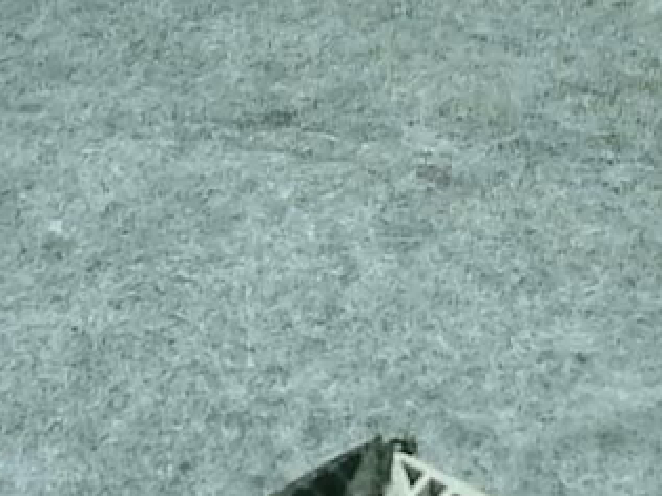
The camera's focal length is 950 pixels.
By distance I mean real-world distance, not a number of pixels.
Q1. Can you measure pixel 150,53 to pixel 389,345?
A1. 0.108 m.

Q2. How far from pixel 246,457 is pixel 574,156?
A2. 0.090 m.

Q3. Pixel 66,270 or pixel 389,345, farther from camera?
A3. Pixel 66,270.

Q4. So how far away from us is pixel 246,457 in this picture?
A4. 0.185 m.

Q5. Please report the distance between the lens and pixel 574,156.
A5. 0.195 m.

